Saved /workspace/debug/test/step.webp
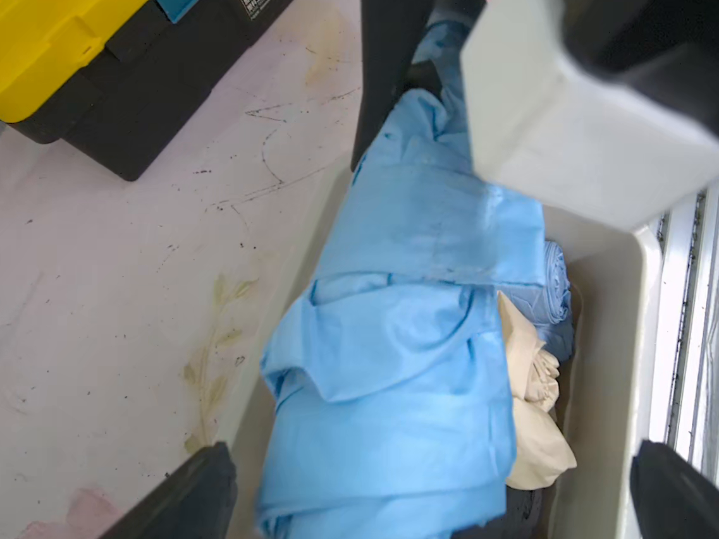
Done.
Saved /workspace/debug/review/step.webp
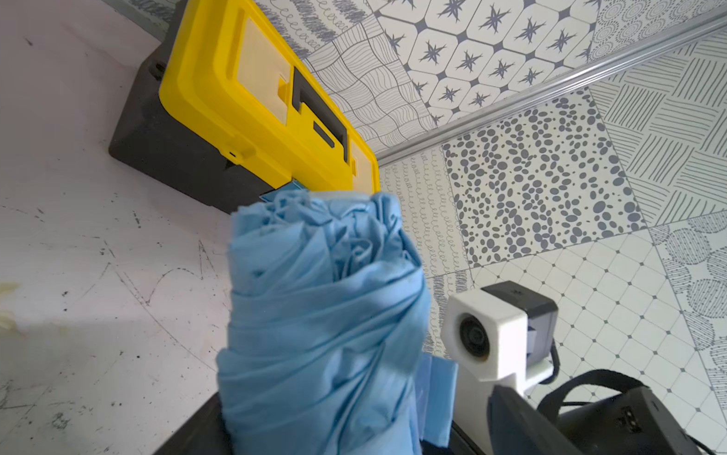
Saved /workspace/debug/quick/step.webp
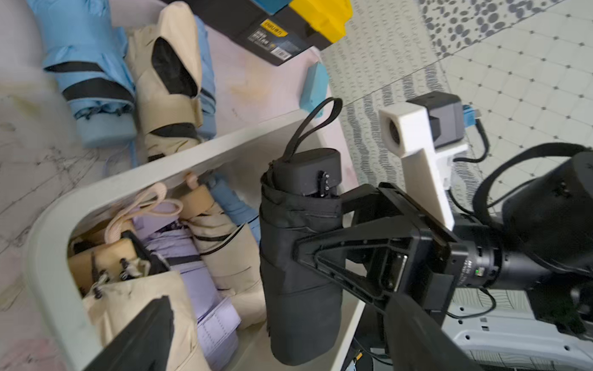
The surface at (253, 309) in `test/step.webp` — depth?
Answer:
~42.7cm
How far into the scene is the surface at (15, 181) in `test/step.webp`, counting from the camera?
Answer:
~53.3cm
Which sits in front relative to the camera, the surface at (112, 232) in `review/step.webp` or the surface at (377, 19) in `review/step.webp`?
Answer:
The surface at (112, 232) in `review/step.webp`
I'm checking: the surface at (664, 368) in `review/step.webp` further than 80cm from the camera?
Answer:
No
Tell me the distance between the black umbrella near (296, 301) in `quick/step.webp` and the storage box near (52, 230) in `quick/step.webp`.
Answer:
~15.5cm
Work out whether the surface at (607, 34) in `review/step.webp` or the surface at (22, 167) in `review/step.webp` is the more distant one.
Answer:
The surface at (607, 34) in `review/step.webp`
